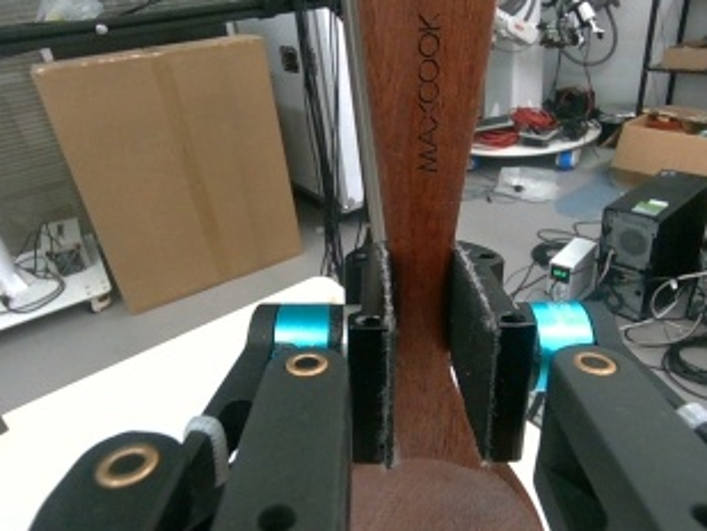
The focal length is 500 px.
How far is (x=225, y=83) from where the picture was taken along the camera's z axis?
177.3 centimetres

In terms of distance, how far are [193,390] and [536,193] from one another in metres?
2.31

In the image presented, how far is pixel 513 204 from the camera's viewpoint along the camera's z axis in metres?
2.45

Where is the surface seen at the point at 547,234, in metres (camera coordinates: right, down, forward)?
(0.850, -0.135, 2.146)

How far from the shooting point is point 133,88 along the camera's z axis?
5.392 ft

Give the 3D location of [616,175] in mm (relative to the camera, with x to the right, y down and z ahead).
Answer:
(1344, -462, 2493)

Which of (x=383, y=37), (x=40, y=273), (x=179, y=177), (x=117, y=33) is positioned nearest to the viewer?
(x=383, y=37)

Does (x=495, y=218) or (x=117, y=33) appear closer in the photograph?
(x=117, y=33)

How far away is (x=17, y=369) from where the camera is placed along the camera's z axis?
5.657 ft

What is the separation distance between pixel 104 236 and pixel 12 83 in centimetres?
87.6

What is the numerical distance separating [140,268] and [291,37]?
112.0 centimetres

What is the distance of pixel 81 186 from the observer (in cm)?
169.5

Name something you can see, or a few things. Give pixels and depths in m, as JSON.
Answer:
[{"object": "wooden spoon", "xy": [422, 223], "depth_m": 0.096}]

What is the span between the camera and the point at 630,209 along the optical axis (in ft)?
4.74

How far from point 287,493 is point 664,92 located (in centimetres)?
344.2

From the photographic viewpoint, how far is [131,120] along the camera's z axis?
168.0cm

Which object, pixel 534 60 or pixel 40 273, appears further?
pixel 534 60

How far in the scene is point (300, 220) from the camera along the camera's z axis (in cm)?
250.0
